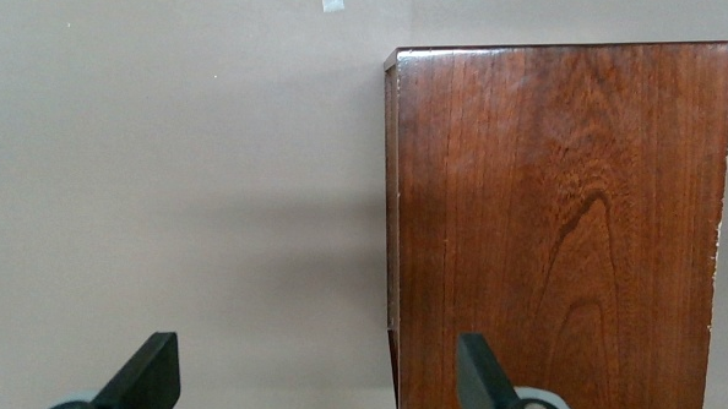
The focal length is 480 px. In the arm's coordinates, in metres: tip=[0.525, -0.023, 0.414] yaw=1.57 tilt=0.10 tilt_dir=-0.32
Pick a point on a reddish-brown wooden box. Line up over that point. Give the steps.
Reddish-brown wooden box: at (565, 233)
Where the gripper would land: (349, 154)
Gap right in the image ≈ 0.176 m
Gap up in the image ≈ -0.035 m
Image right, in the arm's axes = (cos(yaw), sin(yaw)) = (cos(1.57), sin(1.57)) = (0.001, 1.000)
Image up, in the arm's axes = (-sin(yaw), cos(yaw)) = (-1.000, 0.001)
Move = gap right × image right + gap up × image up = 0.176 × (0.001, 1.000) + (-0.035) × (-1.000, 0.001) = (0.035, 0.176) m
Target = tip + move = (0.525, -0.023) + (0.035, 0.176) = (0.560, 0.153) m
Distance to move = √(0.035² + 0.176²) = 0.179 m
Already lined up (within 0.02 m)? 0.179 ≥ 0.02, so no
